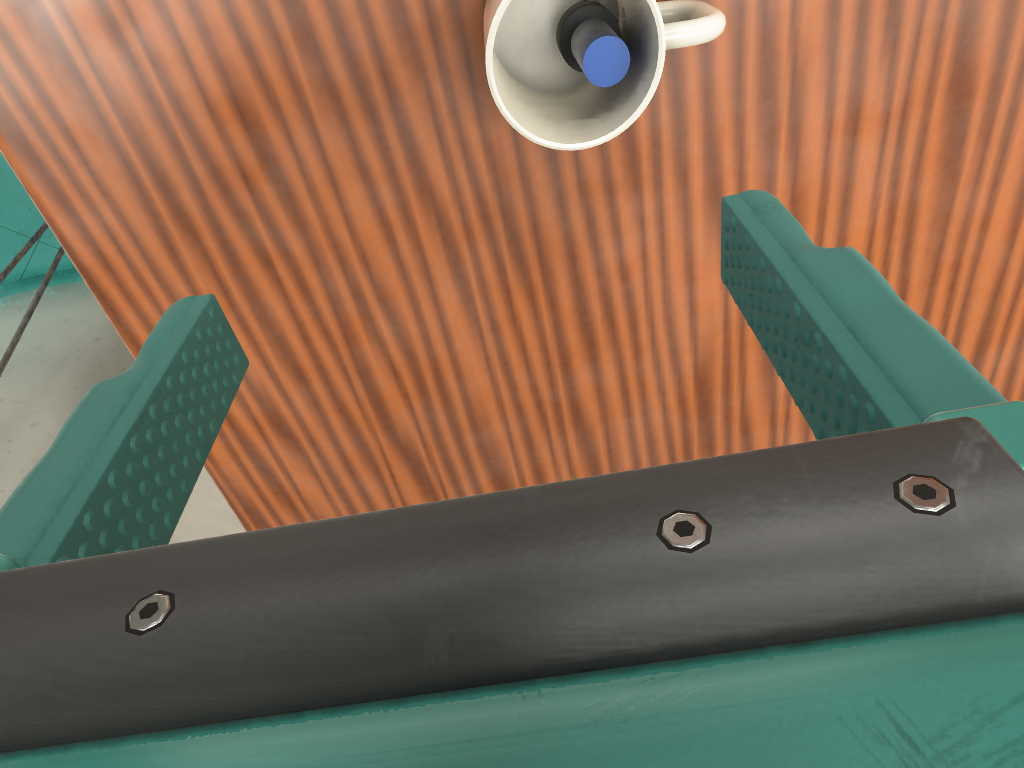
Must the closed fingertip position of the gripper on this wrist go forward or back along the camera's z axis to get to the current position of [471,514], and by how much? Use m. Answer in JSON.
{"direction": "back", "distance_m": 0.085}

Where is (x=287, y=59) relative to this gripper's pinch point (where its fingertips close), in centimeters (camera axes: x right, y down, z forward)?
(-11.4, -15.6, 22.0)

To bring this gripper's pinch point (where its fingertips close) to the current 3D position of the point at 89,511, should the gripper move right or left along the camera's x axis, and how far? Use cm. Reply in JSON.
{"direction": "left", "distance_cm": 5.3}

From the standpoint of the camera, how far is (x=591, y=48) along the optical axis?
0.309 metres

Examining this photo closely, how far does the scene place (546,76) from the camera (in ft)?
1.244

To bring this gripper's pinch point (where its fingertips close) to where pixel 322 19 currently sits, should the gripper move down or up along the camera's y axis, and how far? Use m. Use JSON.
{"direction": "up", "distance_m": 0.172}

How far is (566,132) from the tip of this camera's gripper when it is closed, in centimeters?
21.3

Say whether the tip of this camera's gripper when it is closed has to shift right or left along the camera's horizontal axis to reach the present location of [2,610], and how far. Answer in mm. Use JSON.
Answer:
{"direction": "left", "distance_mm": 42}

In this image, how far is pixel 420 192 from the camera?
42.2 cm

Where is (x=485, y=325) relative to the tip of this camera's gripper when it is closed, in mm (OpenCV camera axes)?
(-10, -20, 335)

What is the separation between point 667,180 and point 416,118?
16.0 cm

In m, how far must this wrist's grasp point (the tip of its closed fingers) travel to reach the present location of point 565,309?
0.336

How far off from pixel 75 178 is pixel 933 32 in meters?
0.507

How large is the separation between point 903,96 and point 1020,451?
0.418 metres

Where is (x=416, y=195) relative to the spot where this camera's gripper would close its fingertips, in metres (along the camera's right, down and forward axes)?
(-0.050, -0.096, 0.272)

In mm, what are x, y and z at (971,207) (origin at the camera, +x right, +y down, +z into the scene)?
(309, -119, 454)

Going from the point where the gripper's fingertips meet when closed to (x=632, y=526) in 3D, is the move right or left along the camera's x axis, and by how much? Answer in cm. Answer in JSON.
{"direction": "right", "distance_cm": 2.0}

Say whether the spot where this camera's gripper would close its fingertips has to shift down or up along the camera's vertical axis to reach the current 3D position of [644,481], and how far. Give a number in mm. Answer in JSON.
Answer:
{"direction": "down", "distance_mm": 32}

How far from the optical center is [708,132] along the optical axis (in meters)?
0.411

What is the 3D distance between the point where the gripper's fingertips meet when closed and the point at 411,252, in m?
0.308
